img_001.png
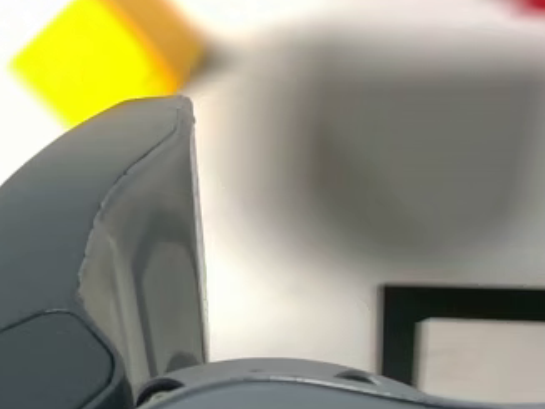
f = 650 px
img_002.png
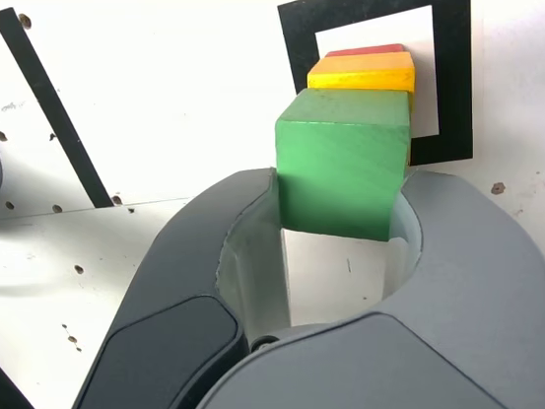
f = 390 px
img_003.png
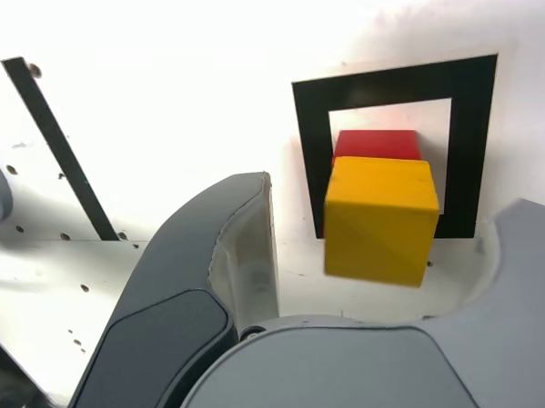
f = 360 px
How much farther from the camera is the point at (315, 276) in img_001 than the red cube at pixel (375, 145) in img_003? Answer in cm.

9.2 cm

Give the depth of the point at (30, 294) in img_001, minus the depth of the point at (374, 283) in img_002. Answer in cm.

-21.7 cm

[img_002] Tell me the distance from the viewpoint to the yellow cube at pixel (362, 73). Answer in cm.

around 14.1 cm

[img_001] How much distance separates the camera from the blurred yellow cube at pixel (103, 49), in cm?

around 18.3 cm

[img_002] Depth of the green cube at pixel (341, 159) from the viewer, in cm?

around 10.7 cm

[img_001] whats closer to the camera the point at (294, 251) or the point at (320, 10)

the point at (320, 10)

